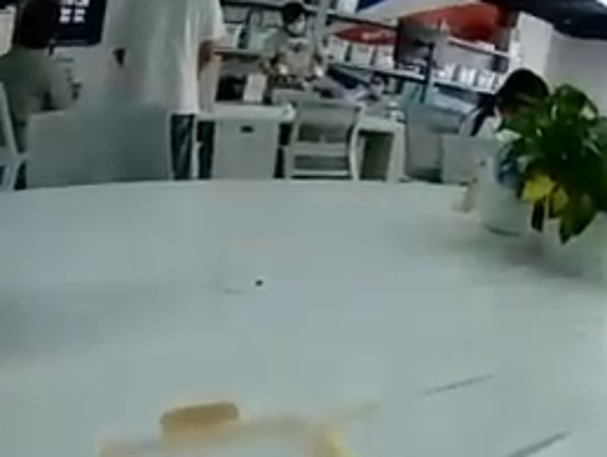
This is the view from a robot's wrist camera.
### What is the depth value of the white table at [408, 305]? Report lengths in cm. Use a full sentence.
Measured from the camera, the white table at [408, 305] is 62.0 centimeters away.

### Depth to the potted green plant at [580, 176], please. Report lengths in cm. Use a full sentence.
The depth of the potted green plant at [580, 176] is 74.0 centimeters.

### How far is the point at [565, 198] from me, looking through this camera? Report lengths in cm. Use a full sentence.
The point at [565, 198] is at a depth of 73.8 centimeters.

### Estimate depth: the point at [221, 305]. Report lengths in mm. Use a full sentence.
The point at [221, 305] appears at a camera distance of 580 millimeters.

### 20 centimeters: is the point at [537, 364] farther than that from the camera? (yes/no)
yes

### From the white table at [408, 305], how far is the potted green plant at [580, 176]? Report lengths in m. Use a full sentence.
The direct distance between the white table at [408, 305] and the potted green plant at [580, 176] works out to 0.396 meters.

